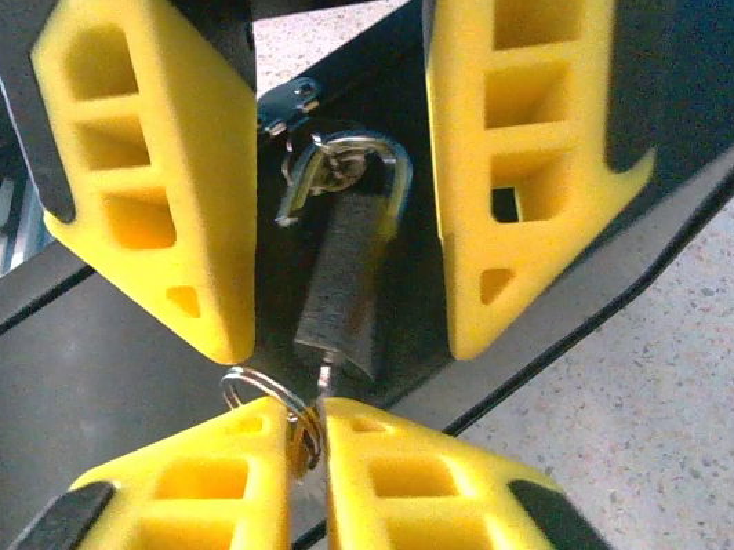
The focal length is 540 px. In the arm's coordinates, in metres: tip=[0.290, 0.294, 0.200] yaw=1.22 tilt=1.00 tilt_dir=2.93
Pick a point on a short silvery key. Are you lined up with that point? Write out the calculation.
Short silvery key: at (327, 374)
Going straight down, the gripper lands at: (396, 496)
Error right in the picture ≈ 0.001 m
Error up in the picture ≈ 0.011 m
Picture right, in the arm's axes = (cos(yaw), sin(yaw)) = (cos(1.22), sin(1.22)) = (0.344, 0.939)
Picture up, in the arm's axes = (-sin(yaw), cos(yaw)) = (-0.939, 0.344)
Move = error right * picture right + error up * picture up = 0.001 * (0.344, 0.939) + 0.011 * (-0.939, 0.344) = (-0.010, 0.005) m
Target = tip + move = (0.290, 0.294) + (-0.010, 0.005) = (0.280, 0.299) m
Length of the move = sqrt((-0.010)^2 + 0.005^2) = 0.011 m
Lined up (within 0.02 m)? 0.011 < 0.02, so yes
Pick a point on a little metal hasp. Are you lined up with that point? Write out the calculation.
Little metal hasp: at (295, 98)
Going straight down, the gripper lands at: (396, 496)
Error right in the picture ≈ -0.005 m
Error up in the picture ≈ 0.087 m
Picture right, in the arm's axes = (cos(yaw), sin(yaw)) = (cos(1.22), sin(1.22)) = (0.344, 0.939)
Picture up, in the arm's axes = (-sin(yaw), cos(yaw)) = (-0.939, 0.344)
Move = error right * picture right + error up * picture up = -0.005 * (0.344, 0.939) + 0.087 * (-0.939, 0.344) = (-0.083, 0.025) m
Target = tip + move = (0.290, 0.294) + (-0.083, 0.025) = (0.207, 0.319) m
Length of the move = sqrt((-0.083)^2 + 0.025^2) = 0.087 m
Lined up (within 0.02 m)? 0.087 >= 0.02, so no
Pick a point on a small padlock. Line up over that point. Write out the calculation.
Small padlock: at (342, 268)
Going straight down, the gripper lands at: (396, 496)
Error right in the picture ≈ 0.006 m (measured in the arm's xy plane; from this camera angle, the point appears left of the landing spot)
Error up in the picture ≈ 0.032 m
Picture right, in the arm's axes = (cos(yaw), sin(yaw)) = (cos(1.22), sin(1.22)) = (0.344, 0.939)
Picture up, in the arm's axes = (-sin(yaw), cos(yaw)) = (-0.939, 0.344)
Move = error right * picture right + error up * picture up = 0.006 * (0.344, 0.939) + 0.032 * (-0.939, 0.344) = (-0.028, 0.017) m
Target = tip + move = (0.290, 0.294) + (-0.028, 0.017) = (0.262, 0.311) m
Length of the move = sqrt((-0.028)^2 + 0.017^2) = 0.033 m
Already lined up (within 0.02 m)? 0.033 >= 0.02, so no
